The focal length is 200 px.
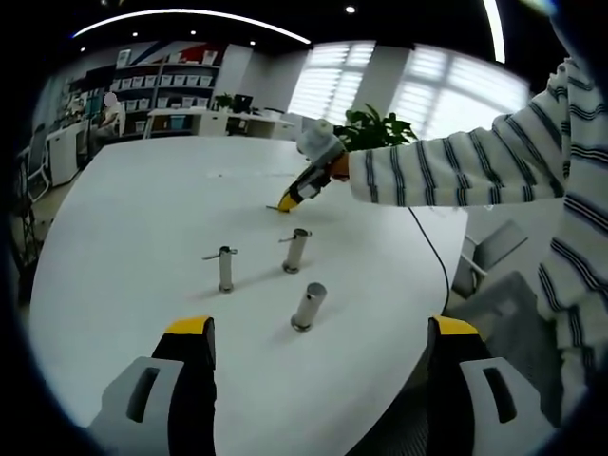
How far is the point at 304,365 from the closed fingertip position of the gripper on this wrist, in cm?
10.1

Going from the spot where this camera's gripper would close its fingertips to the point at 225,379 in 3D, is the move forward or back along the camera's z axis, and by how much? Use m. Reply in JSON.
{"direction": "forward", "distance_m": 0.020}

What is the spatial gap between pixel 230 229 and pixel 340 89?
3.521 metres

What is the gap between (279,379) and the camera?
15.4 cm

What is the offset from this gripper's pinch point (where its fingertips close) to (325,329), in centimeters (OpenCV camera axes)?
(0.6, 5.7, 10.6)

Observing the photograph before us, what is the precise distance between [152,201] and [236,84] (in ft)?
17.463

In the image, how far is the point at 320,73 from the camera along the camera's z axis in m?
3.010

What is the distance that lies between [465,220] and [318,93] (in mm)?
3400

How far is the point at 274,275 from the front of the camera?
0.887 ft

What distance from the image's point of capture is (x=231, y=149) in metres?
0.724

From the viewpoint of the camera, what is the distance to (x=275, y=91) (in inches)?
156.56

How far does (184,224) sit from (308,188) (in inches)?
9.20

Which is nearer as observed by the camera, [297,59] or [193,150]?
[193,150]

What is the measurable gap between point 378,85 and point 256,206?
9.535 feet

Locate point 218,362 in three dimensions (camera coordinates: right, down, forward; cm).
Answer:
(-9.6, 12.5, 14.6)

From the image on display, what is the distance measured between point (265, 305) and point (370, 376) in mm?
151

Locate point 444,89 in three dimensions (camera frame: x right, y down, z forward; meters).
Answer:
(1.573, -1.776, 1.657)

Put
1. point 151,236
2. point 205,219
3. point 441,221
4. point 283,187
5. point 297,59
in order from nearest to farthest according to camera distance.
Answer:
point 151,236, point 205,219, point 283,187, point 441,221, point 297,59

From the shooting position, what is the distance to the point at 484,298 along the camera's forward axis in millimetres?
237

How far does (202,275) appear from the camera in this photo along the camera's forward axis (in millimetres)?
226

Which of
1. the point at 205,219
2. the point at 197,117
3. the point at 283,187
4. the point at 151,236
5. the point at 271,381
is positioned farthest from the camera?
the point at 197,117

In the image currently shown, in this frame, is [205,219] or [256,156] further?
[256,156]

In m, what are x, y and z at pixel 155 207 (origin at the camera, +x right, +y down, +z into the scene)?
(-0.312, -0.047, 0.291)

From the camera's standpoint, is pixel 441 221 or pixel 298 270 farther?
pixel 441 221

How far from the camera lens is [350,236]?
1.393 feet

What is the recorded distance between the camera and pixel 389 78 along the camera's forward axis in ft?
6.776

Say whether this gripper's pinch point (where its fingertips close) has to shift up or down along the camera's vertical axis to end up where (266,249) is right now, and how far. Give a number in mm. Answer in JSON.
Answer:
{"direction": "up", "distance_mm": 32}
